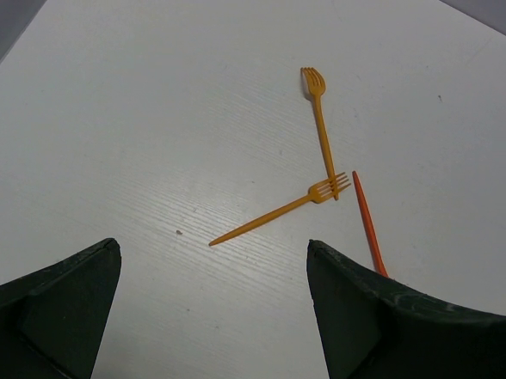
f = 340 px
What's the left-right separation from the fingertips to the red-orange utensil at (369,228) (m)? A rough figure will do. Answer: Right: 0.18 m.
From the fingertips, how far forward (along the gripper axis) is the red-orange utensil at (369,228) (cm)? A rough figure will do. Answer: 15 cm.
